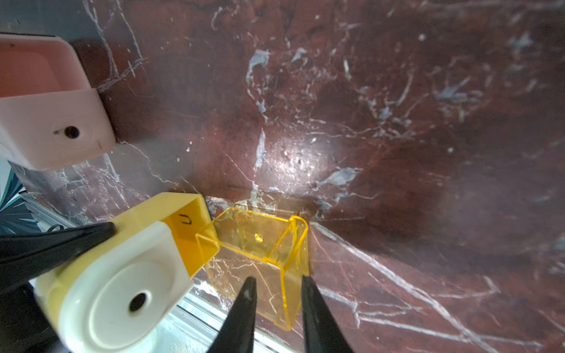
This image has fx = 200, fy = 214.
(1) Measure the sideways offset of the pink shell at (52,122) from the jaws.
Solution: 15.0 centimeters to the left
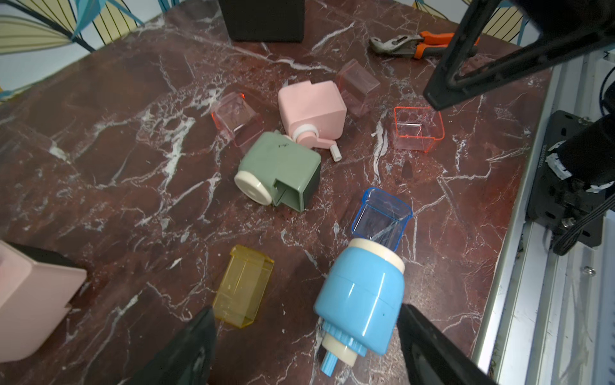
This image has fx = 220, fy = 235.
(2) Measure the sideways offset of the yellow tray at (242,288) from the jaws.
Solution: 5.7 centimeters to the left
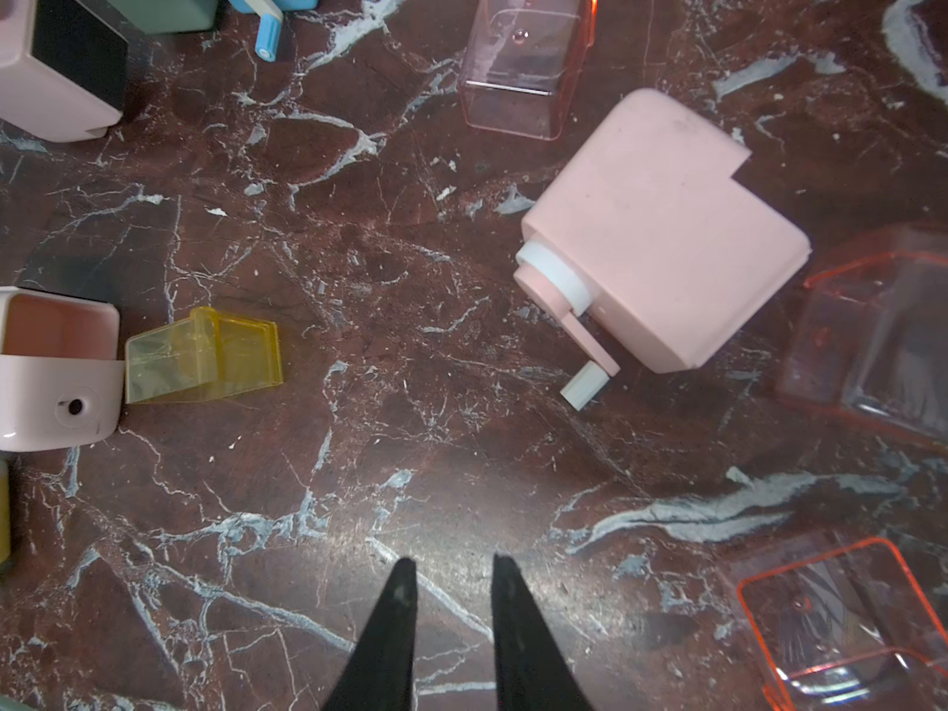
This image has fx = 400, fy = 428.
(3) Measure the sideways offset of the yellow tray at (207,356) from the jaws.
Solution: 11.1 centimeters to the left
